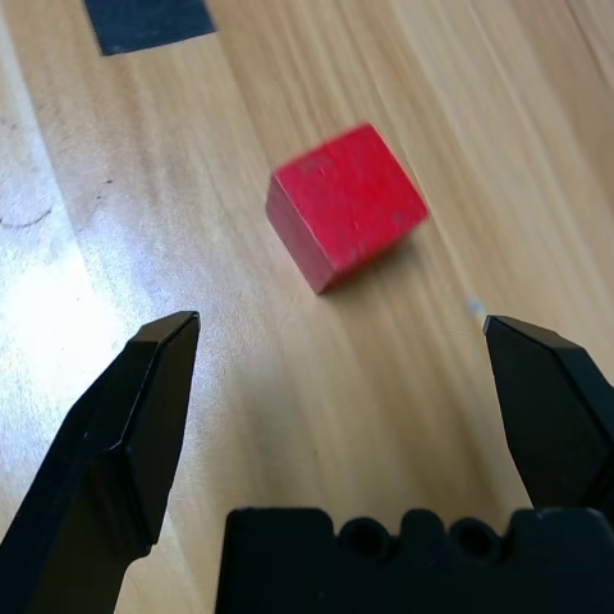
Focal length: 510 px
Does the red block measure wider than 9 cm across? (yes/no) -> no
Can you tell how far the red block is from the camera? Measure in centimetres. -> 16.5 cm
